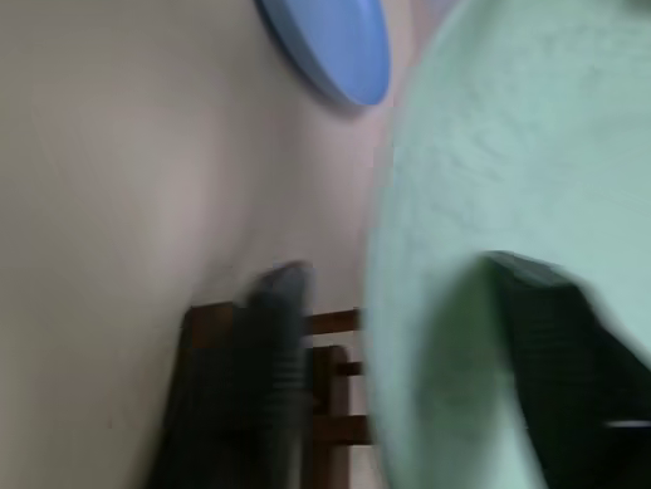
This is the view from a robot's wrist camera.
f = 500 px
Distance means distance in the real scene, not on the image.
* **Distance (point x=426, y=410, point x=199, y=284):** 5 inches
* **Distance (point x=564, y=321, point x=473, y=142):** 2 inches
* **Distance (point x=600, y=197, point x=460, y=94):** 2 inches
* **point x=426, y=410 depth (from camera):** 4 inches
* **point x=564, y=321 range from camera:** 3 inches
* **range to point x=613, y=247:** 5 inches
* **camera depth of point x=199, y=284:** 8 inches
